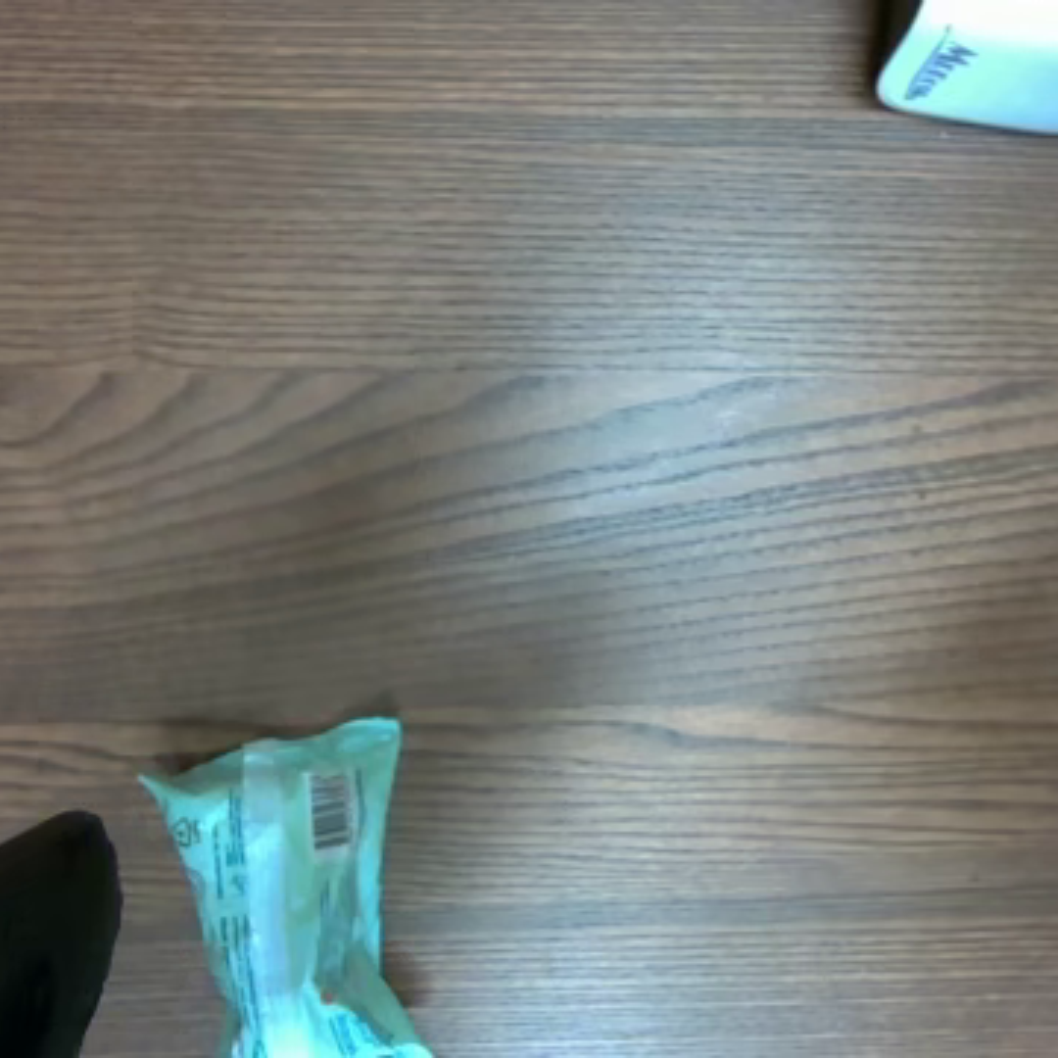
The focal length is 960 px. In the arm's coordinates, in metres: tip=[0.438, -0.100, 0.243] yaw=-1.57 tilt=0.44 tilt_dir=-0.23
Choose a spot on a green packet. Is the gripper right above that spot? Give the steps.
Green packet: pixel (271, 809)
Where the gripper would land: (529, 606)
Gap right in the picture ≈ -0.083 m
Gap up in the picture ≈ -0.063 m
Picture right, in the arm's axes = (cos(yaw), sin(yaw)) = (cos(-1.57), sin(-1.57)) = (0.001, -1.000)
Picture up, in the arm's axes = (-sin(yaw), cos(yaw)) = (1.000, 0.001)
Move = gap right × picture right + gap up × picture up = -0.083 × (0.001, -1.000) + (-0.063) × (1.000, 0.001) = (-0.063, 0.083) m
New position = tip + move = (0.438, -0.100) + (-0.063, 0.083) = (0.375, -0.017) m
Distance to move = √((-0.063)² + 0.083²) = 0.104 m
Lined up (within 0.02 m)? 0.104 ≥ 0.02, so no
